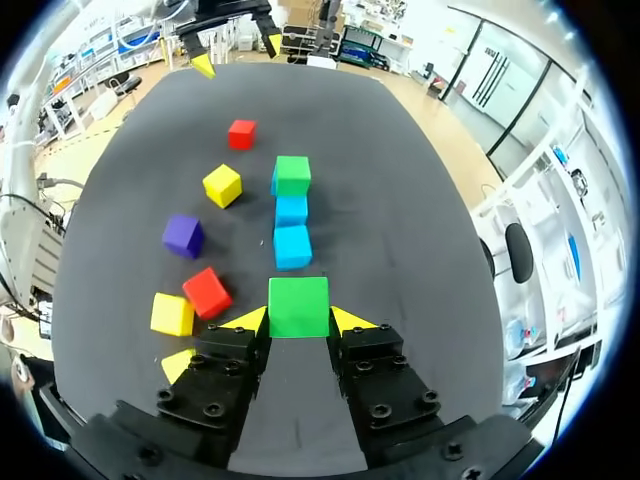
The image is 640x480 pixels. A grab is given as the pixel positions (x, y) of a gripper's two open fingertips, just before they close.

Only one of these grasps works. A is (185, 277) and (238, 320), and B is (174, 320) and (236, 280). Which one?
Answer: A

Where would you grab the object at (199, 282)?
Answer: [[192, 267], [234, 326]]

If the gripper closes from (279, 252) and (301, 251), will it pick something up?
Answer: No

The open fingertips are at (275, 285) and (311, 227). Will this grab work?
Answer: Yes

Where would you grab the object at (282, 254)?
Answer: [[264, 253], [316, 250]]

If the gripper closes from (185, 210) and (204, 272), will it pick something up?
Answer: Yes

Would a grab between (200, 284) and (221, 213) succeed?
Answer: No

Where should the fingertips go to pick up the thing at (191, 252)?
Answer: [[176, 276], [201, 209]]

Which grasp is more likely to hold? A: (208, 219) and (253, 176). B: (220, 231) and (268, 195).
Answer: A

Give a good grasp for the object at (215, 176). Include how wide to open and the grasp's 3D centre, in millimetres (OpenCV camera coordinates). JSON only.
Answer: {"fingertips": [[198, 193], [250, 188]], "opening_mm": 62, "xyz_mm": [-94, -48, 225]}

